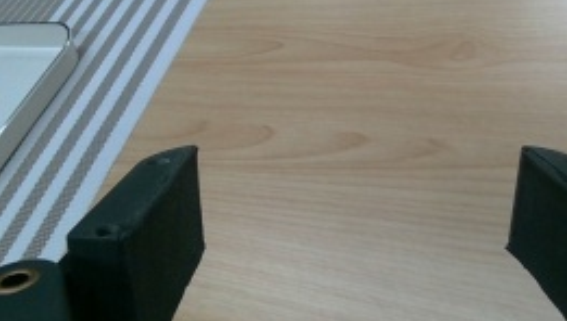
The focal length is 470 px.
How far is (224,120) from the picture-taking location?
0.262 m

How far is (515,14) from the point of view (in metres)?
0.233

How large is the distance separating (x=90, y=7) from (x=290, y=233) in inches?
11.13

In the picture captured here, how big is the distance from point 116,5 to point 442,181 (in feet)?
0.970

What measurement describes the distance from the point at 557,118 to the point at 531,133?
0.013 metres

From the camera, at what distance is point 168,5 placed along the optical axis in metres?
0.350

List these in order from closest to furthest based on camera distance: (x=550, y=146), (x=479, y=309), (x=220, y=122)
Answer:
(x=479, y=309) < (x=550, y=146) < (x=220, y=122)

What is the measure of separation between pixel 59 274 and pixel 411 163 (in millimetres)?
163

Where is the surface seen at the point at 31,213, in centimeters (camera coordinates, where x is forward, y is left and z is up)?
(27.2, 13.9, -2.9)

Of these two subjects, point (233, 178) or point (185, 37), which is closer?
point (233, 178)

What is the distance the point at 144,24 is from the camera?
34.5 cm

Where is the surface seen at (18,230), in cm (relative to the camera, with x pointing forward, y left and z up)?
(26.8, 14.3, -3.8)

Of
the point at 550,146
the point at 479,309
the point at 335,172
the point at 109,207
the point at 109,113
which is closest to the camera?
the point at 109,207

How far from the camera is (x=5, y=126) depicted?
0.300 m

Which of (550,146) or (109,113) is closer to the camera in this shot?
(550,146)

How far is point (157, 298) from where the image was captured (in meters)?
0.079

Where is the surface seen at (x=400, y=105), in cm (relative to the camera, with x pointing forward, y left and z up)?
(22.6, -5.7, 2.7)

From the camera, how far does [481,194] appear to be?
0.187 m

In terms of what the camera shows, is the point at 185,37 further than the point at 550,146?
Yes

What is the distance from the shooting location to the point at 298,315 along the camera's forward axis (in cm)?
18.7

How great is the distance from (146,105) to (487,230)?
20.7 cm

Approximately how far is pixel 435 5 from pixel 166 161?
0.214 m

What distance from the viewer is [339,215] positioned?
0.671 feet
